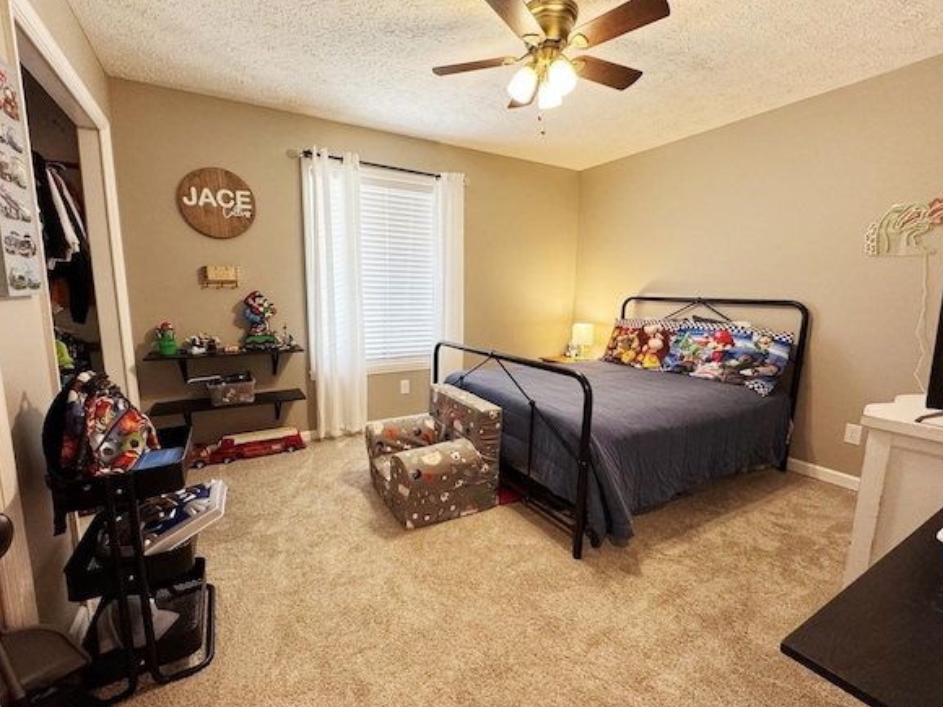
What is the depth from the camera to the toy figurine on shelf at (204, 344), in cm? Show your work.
Opposite edges: (185, 349), (223, 346)
True size across the view ~ 26.7 cm
Size in pixels = sqrt((223 - 185)**2 + (349 - 346)**2) = 38 px
Focal length ~ 430 px
Distance from the camera = focal length * true size / size in pixels = 430 * 26.7 / 38 = 302.1 cm
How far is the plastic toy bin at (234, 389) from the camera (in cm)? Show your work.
Opposite edges: (208, 391), (255, 385)
True size across the view ~ 33.8 cm
Size in pixels = sqrt((255 - 208)**2 + (391 - 385)**2) = 47 px
Distance from the camera = focal length * true size / size in pixels = 430 * 33.8 / 47 = 309.2 cm
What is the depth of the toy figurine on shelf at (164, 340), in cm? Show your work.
Opposite edges: (163, 321), (168, 356)
True size across the view ~ 23.0 cm
Size in pixels = sqrt((168 - 163)**2 + (356 - 321)**2) = 35 px
Distance from the camera = focal length * true size / size in pixels = 430 * 23.0 / 35 = 282.6 cm
